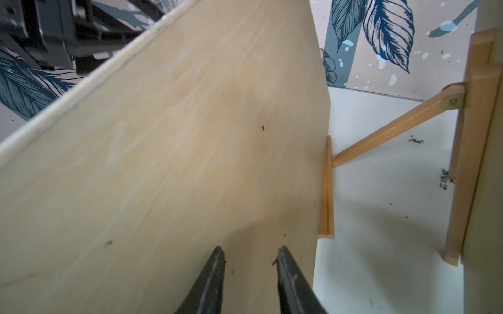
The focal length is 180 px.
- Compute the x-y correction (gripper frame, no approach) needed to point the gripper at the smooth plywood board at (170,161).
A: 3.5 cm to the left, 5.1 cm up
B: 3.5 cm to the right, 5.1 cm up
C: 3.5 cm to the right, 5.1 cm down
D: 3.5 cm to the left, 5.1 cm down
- A
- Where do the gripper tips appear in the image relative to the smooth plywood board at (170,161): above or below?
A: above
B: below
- B
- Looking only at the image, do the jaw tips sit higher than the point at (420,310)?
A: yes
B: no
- A
